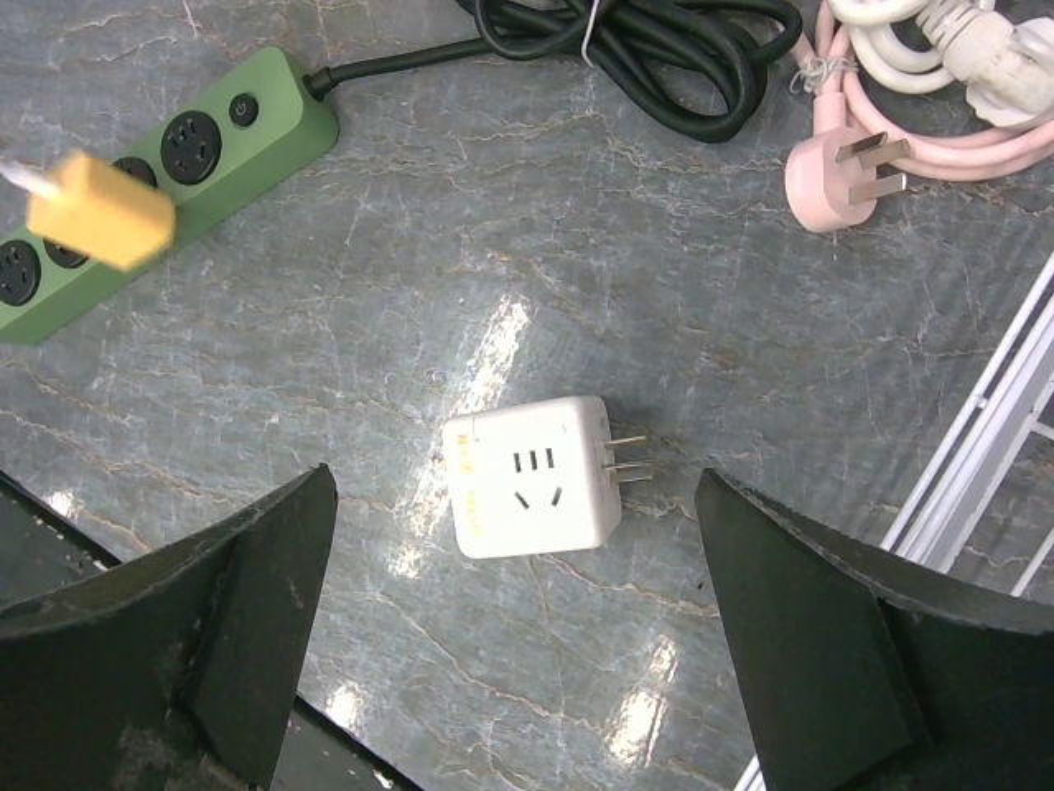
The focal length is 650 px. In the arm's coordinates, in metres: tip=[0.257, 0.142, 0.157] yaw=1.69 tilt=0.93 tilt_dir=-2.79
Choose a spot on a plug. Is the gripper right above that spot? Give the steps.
Plug: pixel (536, 477)
Spot straight below the gripper: (592, 461)
Error right in the picture: about -0.021 m
Error up in the picture: about -0.006 m
Picture right, in the arm's axes = (cos(yaw), sin(yaw)) = (cos(1.69), sin(1.69)) = (-0.119, 0.993)
Picture up, in the arm's axes = (-sin(yaw), cos(yaw)) = (-0.993, -0.119)
Move = error right * picture right + error up * picture up = -0.021 * (-0.119, 0.993) + (-0.006) * (-0.993, -0.119) = (0.008, -0.020) m
Target = tip + move = (0.257, 0.142) + (0.008, -0.020) = (0.265, 0.122) m
Distance to move = sqrt(0.008^2 + (-0.020)^2) = 0.022 m
Lined up (within 0.02 m)? 0.022 >= 0.02, so no
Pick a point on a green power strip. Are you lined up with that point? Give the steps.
Green power strip: pixel (254, 127)
Spot straight below the gripper: (592, 461)
Error right in the picture: about -0.167 m
Error up in the picture: about 0.158 m
Picture right, in the arm's axes = (cos(yaw), sin(yaw)) = (cos(1.69), sin(1.69)) = (-0.119, 0.993)
Picture up, in the arm's axes = (-sin(yaw), cos(yaw)) = (-0.993, -0.119)
Move = error right * picture right + error up * picture up = -0.167 * (-0.119, 0.993) + 0.158 * (-0.993, -0.119) = (-0.137, -0.185) m
Target = tip + move = (0.257, 0.142) + (-0.137, -0.185) = (0.120, -0.043) m
Distance to move = sqrt((-0.137)^2 + (-0.185)^2) = 0.230 m
Lined up (within 0.02 m)? 0.230 >= 0.02, so no
